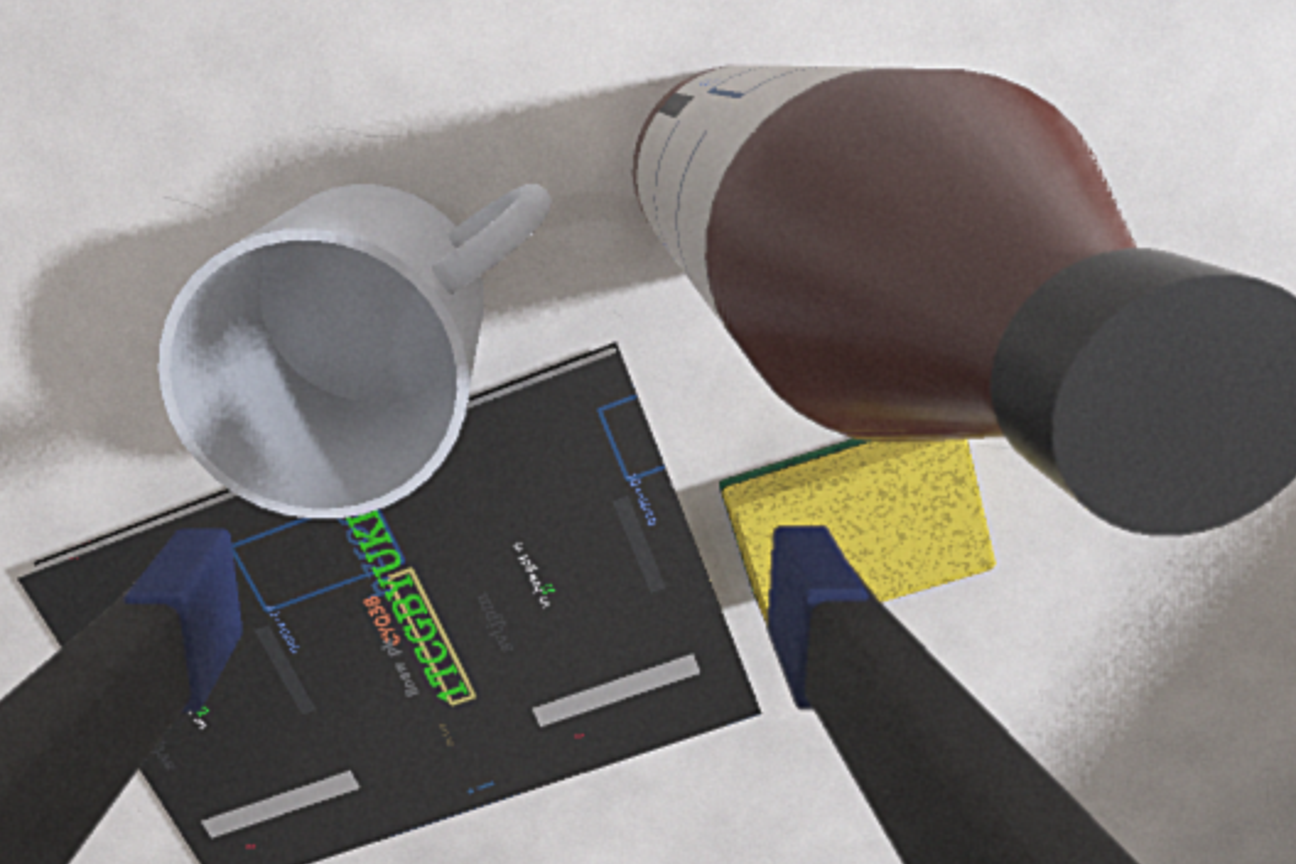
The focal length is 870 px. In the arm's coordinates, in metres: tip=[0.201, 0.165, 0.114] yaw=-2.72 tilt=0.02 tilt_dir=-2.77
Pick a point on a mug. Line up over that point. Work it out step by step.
Mug: at (337, 347)
Going straight down, the gripper lands at: (518, 286)
Gap right in the image ≈ -0.067 m
Gap up in the image ≈ -0.022 m
Image right, in the arm's axes = (cos(yaw), sin(yaw)) = (cos(-2.72), sin(-2.72)) = (-0.912, -0.409)
Image up, in the arm's axes = (-sin(yaw), cos(yaw)) = (0.409, -0.912)
Move = gap right × image right + gap up × image up = -0.067 × (-0.912, -0.409) + (-0.022) × (0.409, -0.912) = (0.052, 0.047) m
New position = tip + move = (0.201, 0.165) + (0.052, 0.047) = (0.253, 0.212) m
Length of the move = √(0.052² + 0.047²) = 0.070 m
Already lined up (within 0.02 m)? 0.070 ≥ 0.02, so no
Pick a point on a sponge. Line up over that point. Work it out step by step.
Sponge: at (872, 514)
Going straight down, the gripper lands at: (518, 286)
Gap right in the image ≈ 0.128 m
Gap up in the image ≈ -0.081 m
Image right, in the arm's axes = (cos(yaw), sin(yaw)) = (cos(-2.72), sin(-2.72)) = (-0.912, -0.409)
Image up, in the arm's axes = (-sin(yaw), cos(yaw)) = (0.409, -0.912)
Move = gap right × image right + gap up × image up = 0.128 × (-0.912, -0.409) + (-0.081) × (0.409, -0.912) = (-0.150, 0.022) m
New position = tip + move = (0.201, 0.165) + (-0.150, 0.022) = (0.051, 0.187) m
Length of the move = √((-0.150)² + 0.022²) = 0.152 m
Already lined up (within 0.02 m)? 0.152 ≥ 0.02, so no
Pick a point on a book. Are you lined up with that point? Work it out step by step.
Book: at (435, 634)
Going straight down, the gripper lands at: (518, 286)
Gap right in the image ≈ -0.034 m
Gap up in the image ≈ -0.138 m
Image right, in the arm's axes = (cos(yaw), sin(yaw)) = (cos(-2.72), sin(-2.72)) = (-0.912, -0.409)
Image up, in the arm's axes = (-sin(yaw), cos(yaw)) = (0.409, -0.912)
Move = gap right × image right + gap up × image up = -0.034 × (-0.912, -0.409) + (-0.138) × (0.409, -0.912) = (-0.025, 0.140) m
New position = tip + move = (0.201, 0.165) + (-0.025, 0.140) = (0.176, 0.305) m
Length of the move = √((-0.025)² + 0.140²) = 0.142 m
Lined up (within 0.02 m)? 0.142 ≥ 0.02, so no
